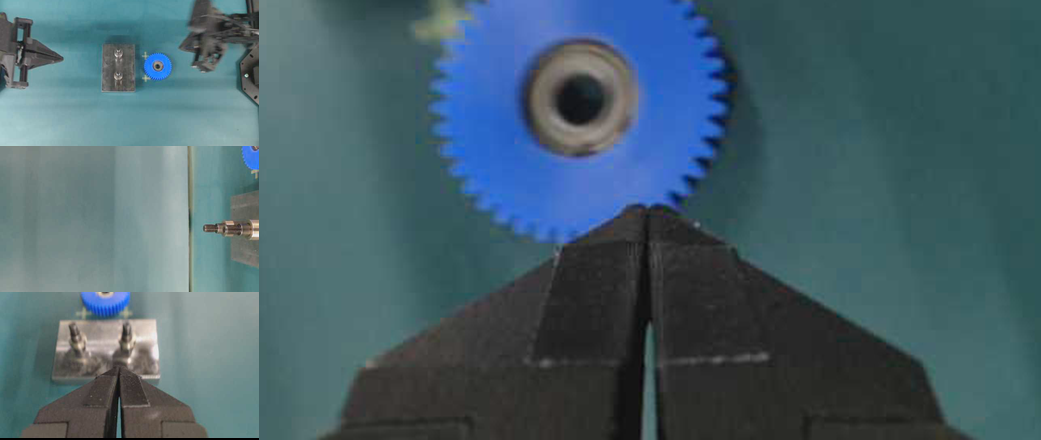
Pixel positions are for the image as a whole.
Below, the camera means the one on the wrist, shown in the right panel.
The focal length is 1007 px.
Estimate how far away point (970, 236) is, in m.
0.293
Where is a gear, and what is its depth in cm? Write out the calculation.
Pixel: (493, 116)
Endpoints: (437, 136), (720, 45)
Span in the image = √((720 - 437)² + (136 - 45)²) = 297 px
Actual span ≈ 8.6 cm
Distance from the camera = focal length · actual span / span in the image = 1007 · 8.6 / 297 = 29.2 cm
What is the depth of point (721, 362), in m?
0.094
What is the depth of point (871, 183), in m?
0.296
